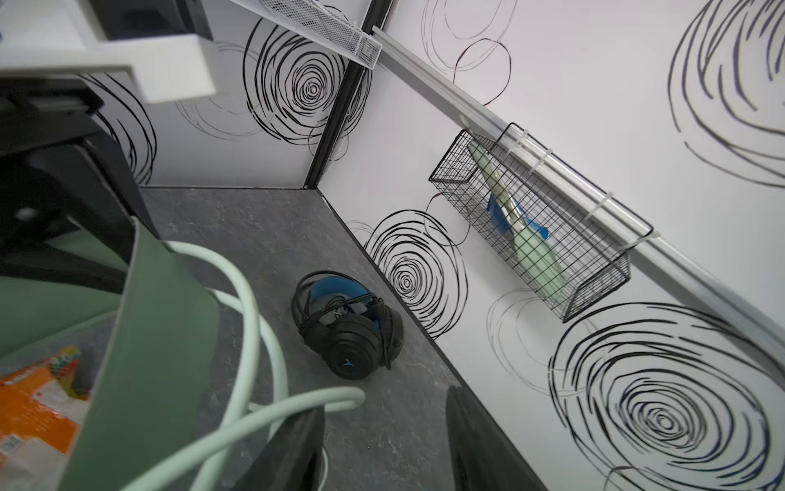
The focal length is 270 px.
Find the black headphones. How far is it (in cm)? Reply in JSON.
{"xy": [350, 328], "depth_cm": 43.4}
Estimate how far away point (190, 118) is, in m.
0.570
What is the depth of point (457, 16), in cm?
56.1
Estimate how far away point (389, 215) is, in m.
0.743
